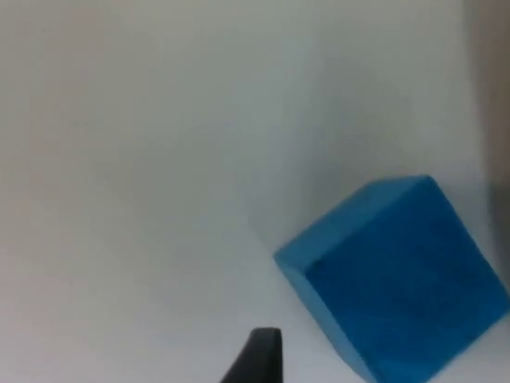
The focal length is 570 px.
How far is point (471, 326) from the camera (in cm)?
17.2
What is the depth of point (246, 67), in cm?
20.8
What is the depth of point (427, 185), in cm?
17.1
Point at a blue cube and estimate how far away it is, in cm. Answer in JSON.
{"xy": [399, 283], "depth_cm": 16.7}
